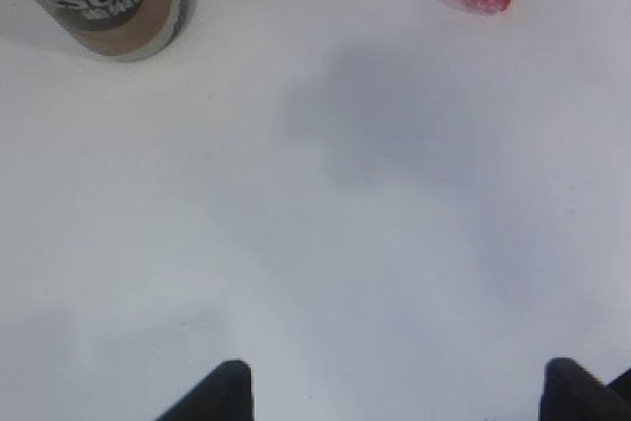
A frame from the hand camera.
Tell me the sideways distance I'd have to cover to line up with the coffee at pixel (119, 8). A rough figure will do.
left: 4 inches
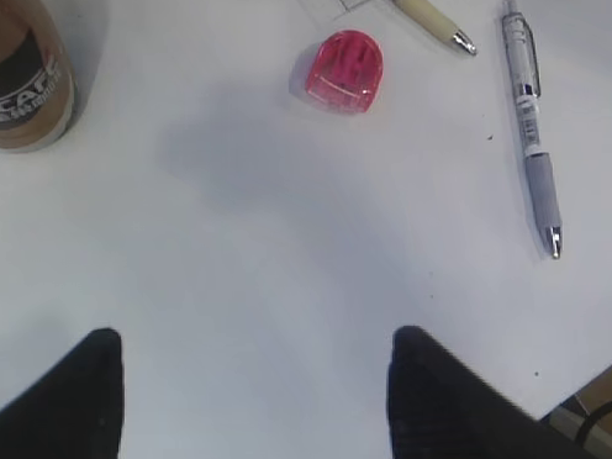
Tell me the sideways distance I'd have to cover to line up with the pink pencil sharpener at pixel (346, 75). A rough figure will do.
right: 2 inches
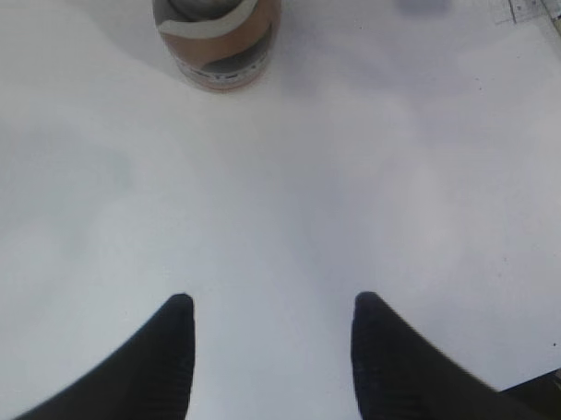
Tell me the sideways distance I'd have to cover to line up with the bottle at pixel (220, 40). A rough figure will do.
left: 1 inch
